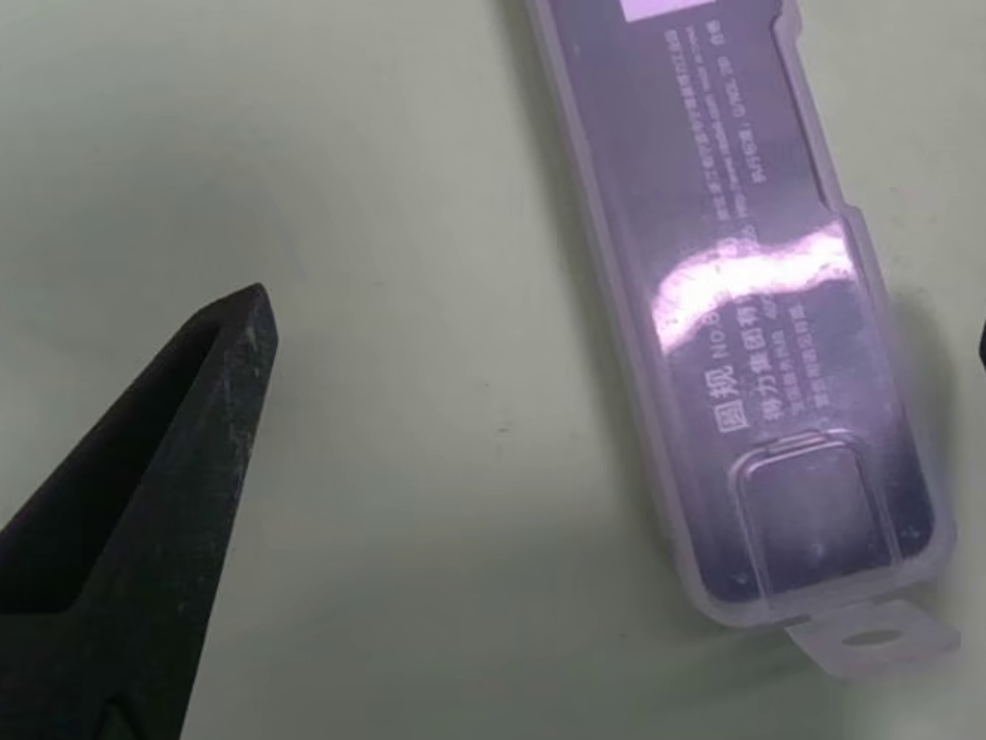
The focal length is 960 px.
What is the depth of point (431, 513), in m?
0.14
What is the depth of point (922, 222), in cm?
14.5
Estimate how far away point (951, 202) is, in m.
0.14
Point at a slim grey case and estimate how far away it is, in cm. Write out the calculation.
Location: (731, 247)
Edges: (598, 264), (841, 194)
Apparent span = sqrt((841 - 598)^2 + (264 - 194)^2) = 253 px
True span ≈ 3.4 cm
Distance = focal length * true span / apparent span = 960 * 3.4 / 253 = 12.9 cm
